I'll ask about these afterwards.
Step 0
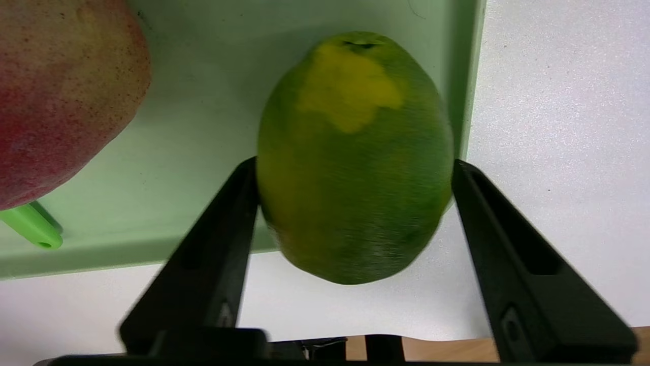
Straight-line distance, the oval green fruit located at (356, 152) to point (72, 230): one hundred eighty-two millimetres.
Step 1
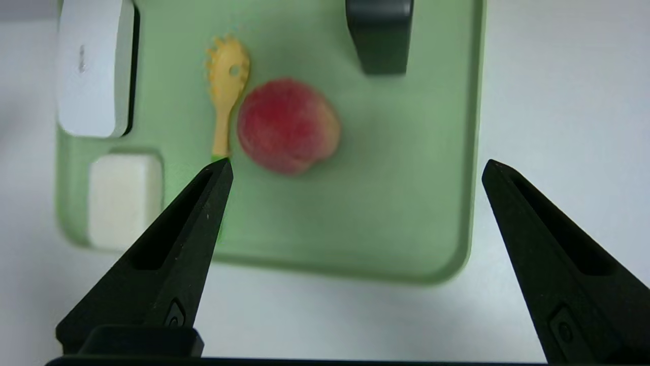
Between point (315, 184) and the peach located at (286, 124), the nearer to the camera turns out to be the peach located at (286, 124).
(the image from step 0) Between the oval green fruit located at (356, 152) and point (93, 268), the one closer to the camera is the oval green fruit located at (356, 152).
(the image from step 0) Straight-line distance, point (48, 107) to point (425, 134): ninety-one millimetres.
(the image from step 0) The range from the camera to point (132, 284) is two hundred eighteen millimetres.
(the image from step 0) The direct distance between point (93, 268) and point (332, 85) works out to one hundred seventy-nine millimetres.
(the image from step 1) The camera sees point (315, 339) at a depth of two hundred eighty-one millimetres.
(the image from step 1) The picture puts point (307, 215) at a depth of two hundred eighty-four millimetres.
